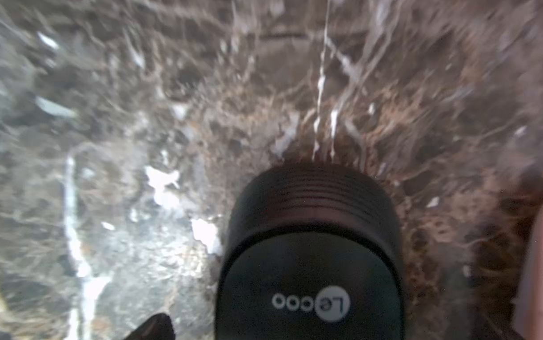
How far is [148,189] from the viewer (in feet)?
0.38

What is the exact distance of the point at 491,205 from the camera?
3.72 inches

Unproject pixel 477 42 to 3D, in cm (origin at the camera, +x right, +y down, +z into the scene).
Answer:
(6.9, -4.0, 8.8)

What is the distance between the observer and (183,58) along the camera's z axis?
0.352ft

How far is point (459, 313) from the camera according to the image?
0.10 meters

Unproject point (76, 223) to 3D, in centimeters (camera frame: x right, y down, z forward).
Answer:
(-6.9, 1.8, 12.4)

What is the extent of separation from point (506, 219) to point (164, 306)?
0.13m

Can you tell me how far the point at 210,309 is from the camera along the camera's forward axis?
0.12 metres

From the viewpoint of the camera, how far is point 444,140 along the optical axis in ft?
0.31

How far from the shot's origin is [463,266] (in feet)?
0.33

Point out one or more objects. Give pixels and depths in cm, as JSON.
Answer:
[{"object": "black mouse", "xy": [309, 289], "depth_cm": 7.7}]

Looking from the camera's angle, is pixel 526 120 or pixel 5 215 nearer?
pixel 526 120

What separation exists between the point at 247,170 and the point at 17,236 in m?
0.09

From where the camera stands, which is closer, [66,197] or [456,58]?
[456,58]

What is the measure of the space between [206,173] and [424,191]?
0.254 feet

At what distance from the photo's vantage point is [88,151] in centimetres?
11.9
